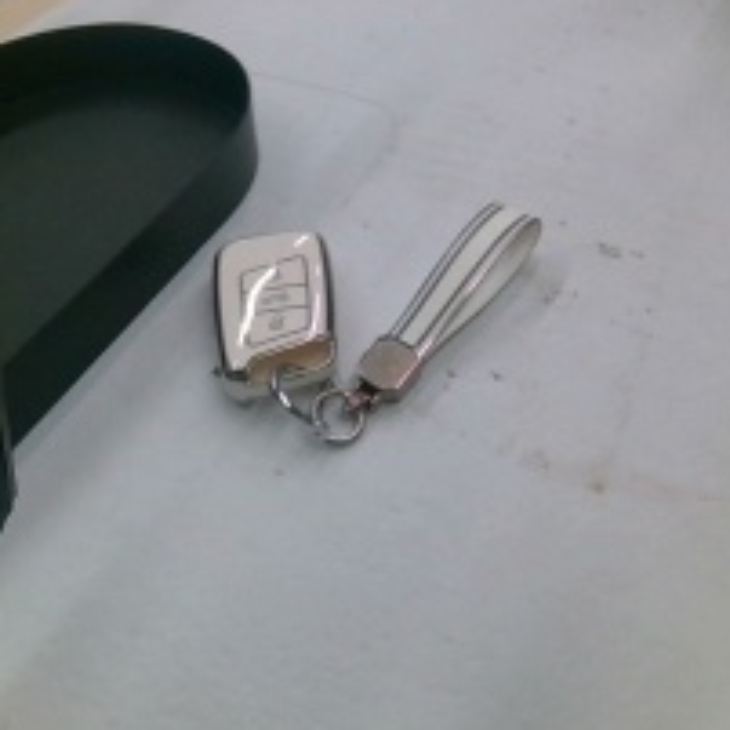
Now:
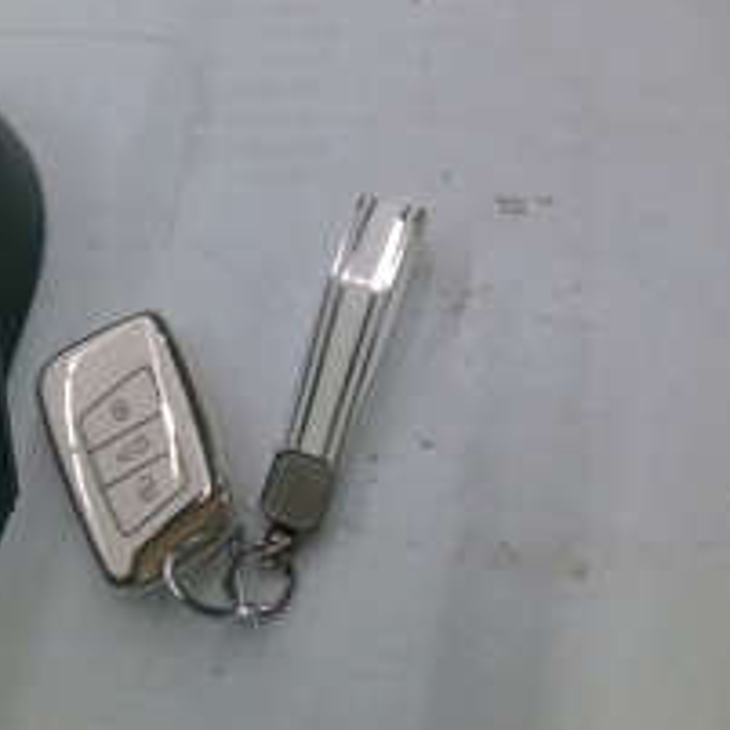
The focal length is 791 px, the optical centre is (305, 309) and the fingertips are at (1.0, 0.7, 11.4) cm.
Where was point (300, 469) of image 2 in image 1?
[394, 350]
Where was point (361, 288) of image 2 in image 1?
[477, 248]
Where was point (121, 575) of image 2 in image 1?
[237, 369]
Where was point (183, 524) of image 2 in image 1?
[296, 355]
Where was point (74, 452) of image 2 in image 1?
[230, 291]
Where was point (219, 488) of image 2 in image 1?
[331, 339]
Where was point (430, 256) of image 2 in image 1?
[535, 263]
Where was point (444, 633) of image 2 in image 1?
[472, 498]
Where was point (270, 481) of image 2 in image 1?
[369, 352]
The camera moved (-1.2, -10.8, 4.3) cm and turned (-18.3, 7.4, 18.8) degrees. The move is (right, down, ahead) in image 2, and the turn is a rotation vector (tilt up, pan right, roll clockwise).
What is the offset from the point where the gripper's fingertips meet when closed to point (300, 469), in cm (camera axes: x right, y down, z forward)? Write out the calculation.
Match in image 1: (394, 350)
Lens distortion: small
Corrected for the turn = (394, 350) rotated by (18.3, -7.4, -18.8) degrees = (260, 82)
Shift in y = 82 - 469 = -387 px
Pixels from centre = 82 - 309 = -227 px
Depth = (focal length * move down - pixels from centre * move ahead) / shift = (791 * (-10.8) - (-227) * 4.3) / (-387) = (-8542.8 - (-976.1)) / (-387) = -7566.7 / (-387) = 19.6 cm
Right of the camera = (x - centre x) * depth / focal length = (300 - 305) * 19.6 / 791 = -0.1 cm
Down from the camera = (y - centre y) * depth / focal length = (469 - 309) * 19.6 / 791 = 4.0 cm
Offset = (right, down, depth) - fingertips = (-0.1, 4.0, 19.6) - (1.0, 0.7, 11.4) = (-1.1, 3.3, 8.2) cm
If I closed now, would that point be between the fingertips? no
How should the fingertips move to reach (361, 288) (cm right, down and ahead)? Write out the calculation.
Match in image 1: (477, 248)
Lens distortion: small
Corrected for the turn = (477, 248) rotated by (18.3, -7.4, -18.8) degrees = (310, -55)
Shift in y = -55 - 288 = -343 px
Pixels from centre = -55 - 309 = -364 px
Depth = (focal length * move down - pixels from centre * move ahead) / shift = (791 * (-10.8) - (-364) * 4.3) / (-343) = (-8542.8 - (-1565.2)) / (-343) = -6977.6 / (-343) = 20.3 cm
Right of the camera = (x - centre x) * depth / focal length = (361 - 305) * 20.3 / 791 = 1.4 cm
Down from the camera = (y - centre y) * depth / focal length = (288 - 309) * 20.3 / 791 = -0.5 cm
Offset = (right, down, depth) - fingertips = (1.4, -0.5, 20.3) - (1.0, 0.7, 11.4) = (0.4, -1.2, 8.9) cm
If I closed now, would that point be between the fingertips? no
